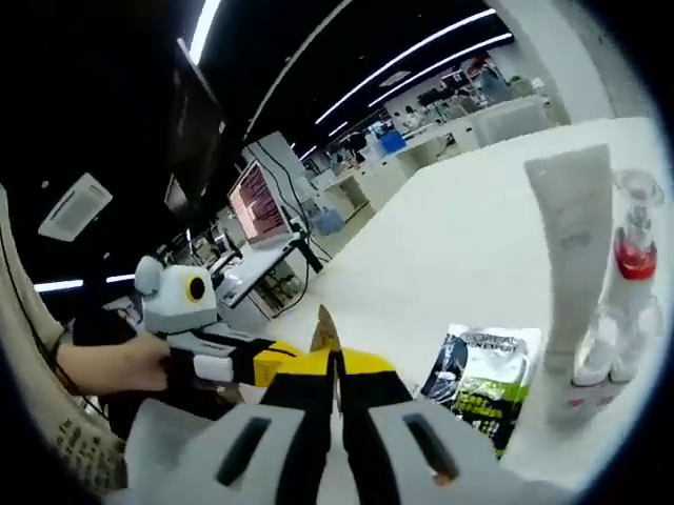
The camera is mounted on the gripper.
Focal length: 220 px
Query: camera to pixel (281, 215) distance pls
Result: ~21.9 inches
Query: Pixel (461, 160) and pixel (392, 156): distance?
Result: ~70.1 inches
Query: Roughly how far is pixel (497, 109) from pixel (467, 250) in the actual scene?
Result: ~37.6 inches
